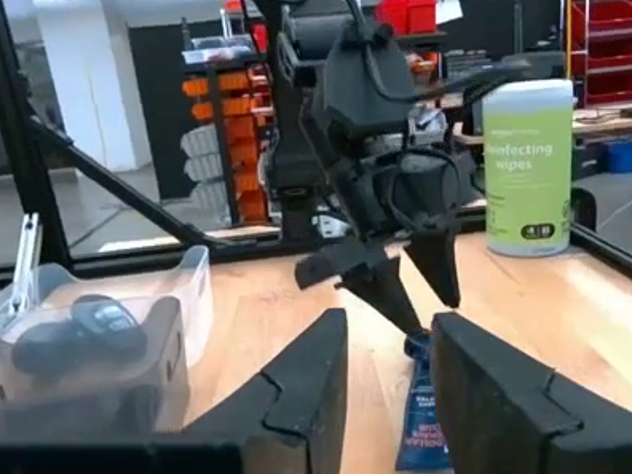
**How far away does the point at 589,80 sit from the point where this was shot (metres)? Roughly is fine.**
3.54

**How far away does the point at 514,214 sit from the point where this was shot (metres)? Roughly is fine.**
0.64

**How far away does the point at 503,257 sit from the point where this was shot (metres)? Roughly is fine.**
0.66

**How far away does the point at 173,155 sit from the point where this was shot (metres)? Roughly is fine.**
3.66

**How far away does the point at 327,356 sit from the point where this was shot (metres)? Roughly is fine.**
0.08

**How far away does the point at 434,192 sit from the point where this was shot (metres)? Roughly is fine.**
0.37

